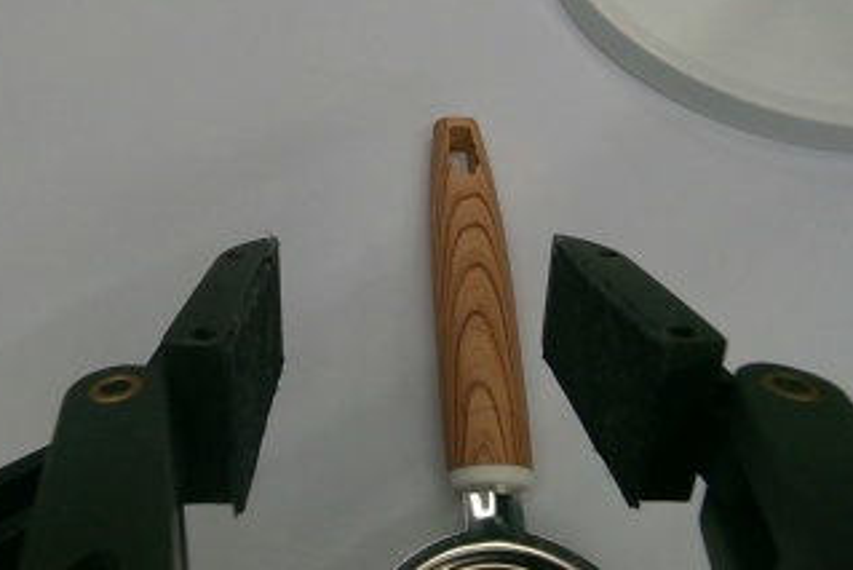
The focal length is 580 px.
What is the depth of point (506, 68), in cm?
21.8
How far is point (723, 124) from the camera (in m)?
0.20
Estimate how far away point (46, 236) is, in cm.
18.2
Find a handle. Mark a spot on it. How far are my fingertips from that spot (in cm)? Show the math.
Where the fingertips would meet: pixel (408, 282), depth ≈ 11.2 cm
Handle: pixel (474, 314), depth ≈ 15.0 cm
Forward = object depth - fingertip depth = 15.0 - 11.2 = 3.8 cm
Right of the fingertips ≈ 2.1 cm
Down from the fingertips ≈ 1.1 cm
Straight-line distance = √(forward² + right² + down²) = √(3.8² + 2.1² + 1.1²) = 4.5 cm
